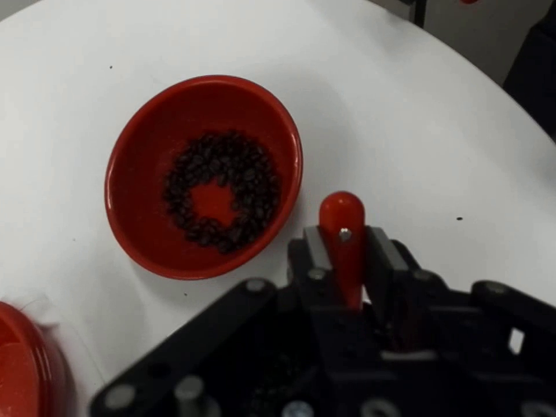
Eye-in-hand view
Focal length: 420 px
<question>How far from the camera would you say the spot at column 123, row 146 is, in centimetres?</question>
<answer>Estimated at 33.5 cm.</answer>
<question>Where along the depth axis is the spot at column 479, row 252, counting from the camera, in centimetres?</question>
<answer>The depth is 30.8 cm.</answer>
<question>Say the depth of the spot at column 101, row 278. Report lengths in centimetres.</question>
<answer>Maybe 38.4 cm.</answer>
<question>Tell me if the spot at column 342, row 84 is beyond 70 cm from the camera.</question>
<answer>No.</answer>
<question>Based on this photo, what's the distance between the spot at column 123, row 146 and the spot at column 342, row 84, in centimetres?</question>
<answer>Just about 19.0 cm.</answer>
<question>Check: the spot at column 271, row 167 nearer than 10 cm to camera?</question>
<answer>No.</answer>
